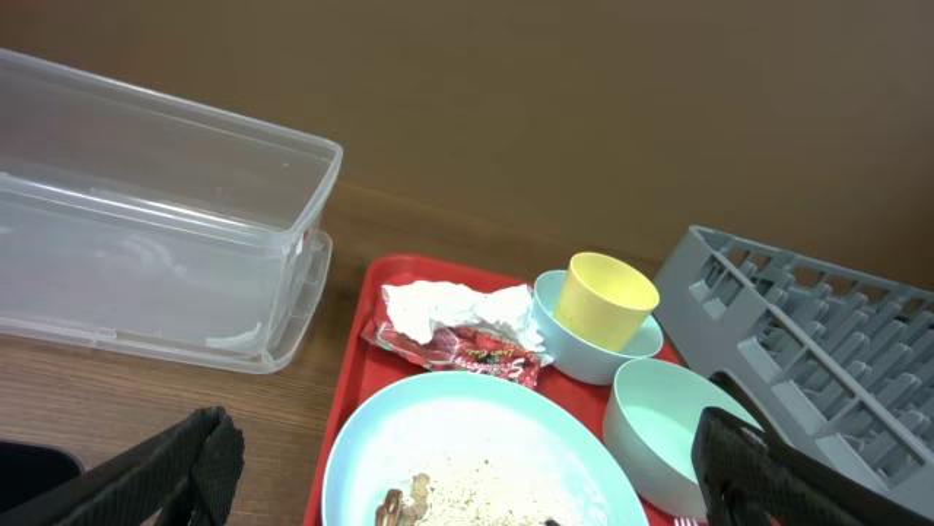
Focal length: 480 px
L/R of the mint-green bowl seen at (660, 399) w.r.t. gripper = right
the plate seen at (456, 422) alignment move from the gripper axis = 0.007 m to the left; 0.158 m down
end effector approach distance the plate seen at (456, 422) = 0.163 m
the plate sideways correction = 0.007 m to the left
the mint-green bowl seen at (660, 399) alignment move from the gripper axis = 0.154 m to the right; 0.189 m down
